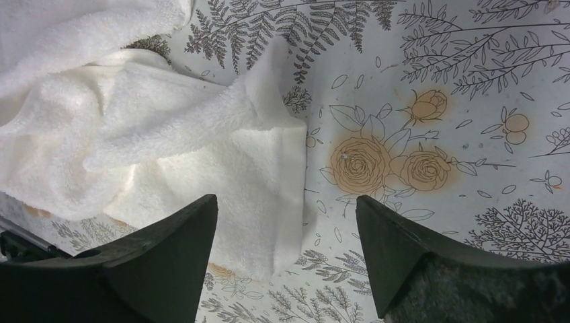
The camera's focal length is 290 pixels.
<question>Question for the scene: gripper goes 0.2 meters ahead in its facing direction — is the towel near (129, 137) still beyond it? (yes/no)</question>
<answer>no</answer>
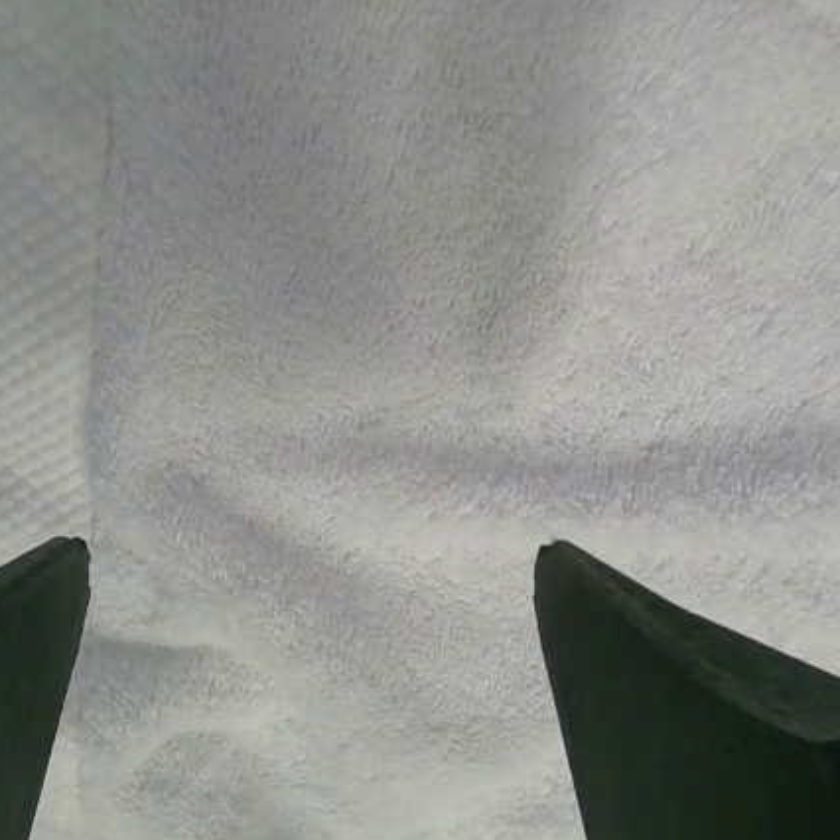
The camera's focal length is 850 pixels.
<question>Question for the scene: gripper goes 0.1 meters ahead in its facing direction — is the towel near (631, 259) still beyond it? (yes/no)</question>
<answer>no</answer>
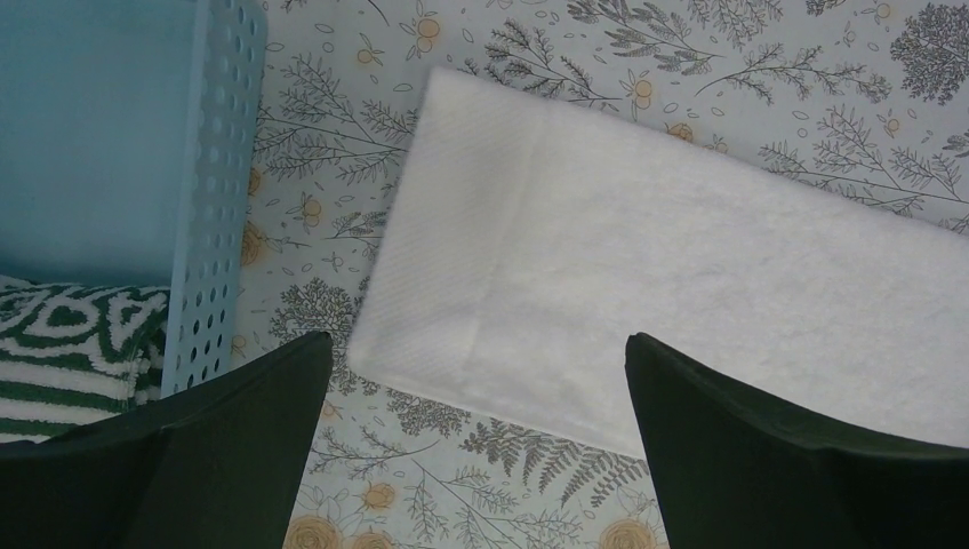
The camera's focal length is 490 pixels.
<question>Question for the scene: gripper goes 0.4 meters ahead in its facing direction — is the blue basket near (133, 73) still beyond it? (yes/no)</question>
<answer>no</answer>
